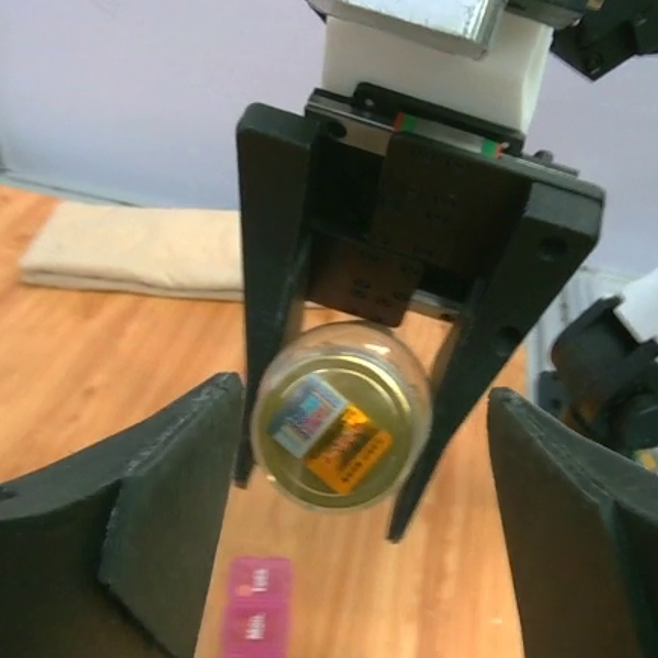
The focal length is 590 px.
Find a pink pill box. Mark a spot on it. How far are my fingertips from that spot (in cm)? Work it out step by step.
Where the fingertips would meet: at (362, 393), depth ~ 14.9 cm
Pink pill box: at (260, 579), depth ~ 37.1 cm
Forward = object depth - fingertip depth = 37.1 - 14.9 = 22.2 cm
Right of the fingertips ~ -6.6 cm
Down from the fingertips ~ 14.5 cm
Total distance = sqrt(forward**2 + right**2 + down**2) = sqrt(22.2**2 + (-6.6)**2 + 14.5**2) = 27.3 cm
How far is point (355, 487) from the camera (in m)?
0.14
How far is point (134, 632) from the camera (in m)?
0.08
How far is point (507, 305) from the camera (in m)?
0.17
